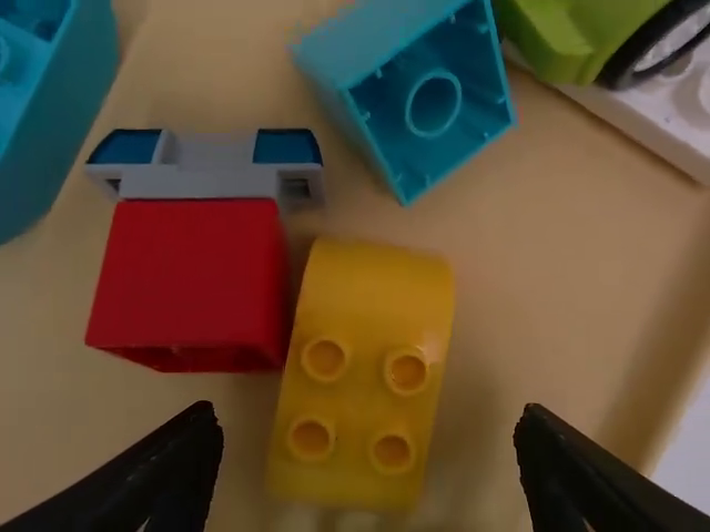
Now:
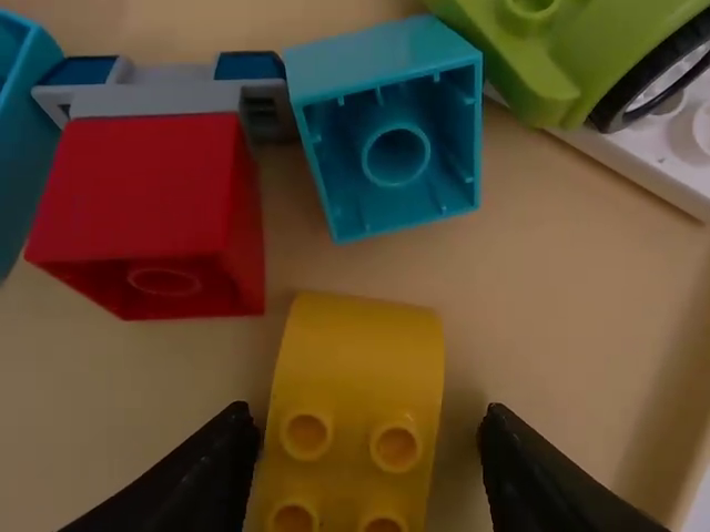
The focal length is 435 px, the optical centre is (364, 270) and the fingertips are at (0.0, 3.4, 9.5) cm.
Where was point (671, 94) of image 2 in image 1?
[680, 56]
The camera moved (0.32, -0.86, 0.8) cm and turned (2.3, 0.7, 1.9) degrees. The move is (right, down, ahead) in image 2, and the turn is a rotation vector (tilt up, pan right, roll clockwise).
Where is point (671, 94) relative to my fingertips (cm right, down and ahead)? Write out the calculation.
Match in image 1: (680, 56)
Lens distortion: small
Without the rotation = (680, 56) rotated by (-2.3, -0.7, -1.9) degrees = (659, 69)
Parallax in y = 69 − 94 = -25 px
Pixels from centre = 69 − 270 = -201 px
Depth = (focal length × move down − pixels from centre × move ahead) ÷ parallax = (435 × (-0.86) − (-201) × 0.8) ÷ (-25) = (-374.1 − (-160.8)) ÷ (-25) = -213.3 ÷ (-25) = 8.5 cm
Right of the camera = (x − centre x) × depth ÷ focal length = (671 − 364) × 8.5 ÷ 435 = 6.0 cm
Down from the camera = (y − centre y) × depth ÷ focal length = (94 − 270) × 8.5 ÷ 435 = -3.4 cm
From the fingertips = (right, down, depth) − fingertips = (6.0, -3.4, 8.5) − (0.0, 3.4, 9.5) = (6.0, -6.8, -1.0) cm
If I closed now, would that point be between the fingertips? no
